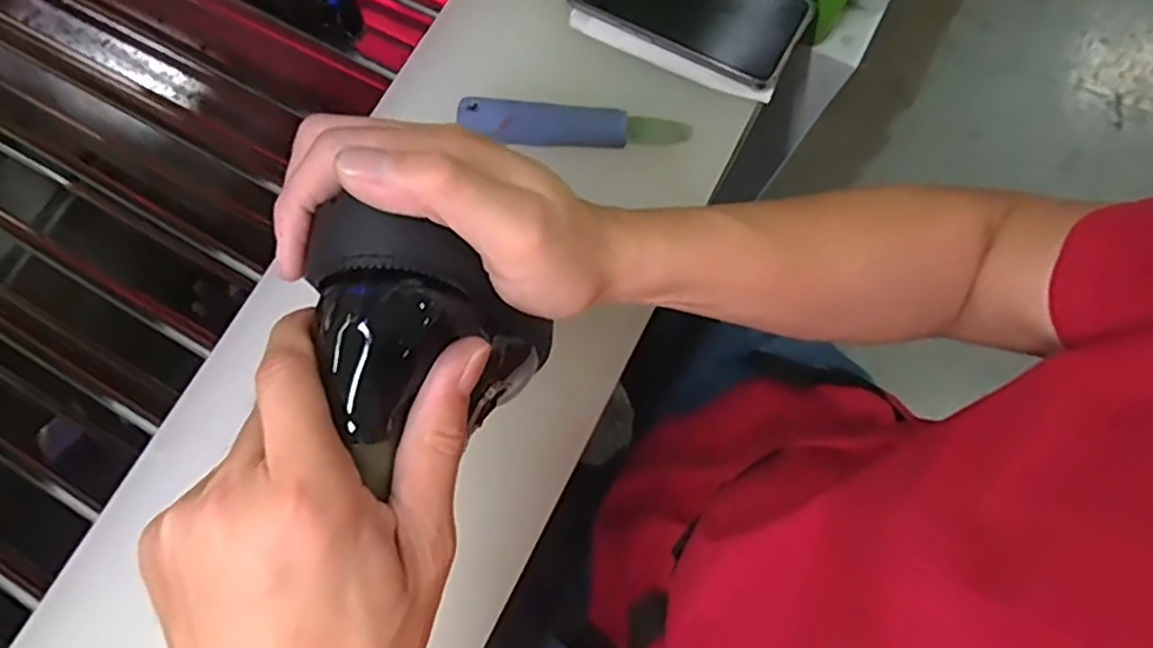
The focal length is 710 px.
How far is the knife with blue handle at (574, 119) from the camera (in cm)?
48.4
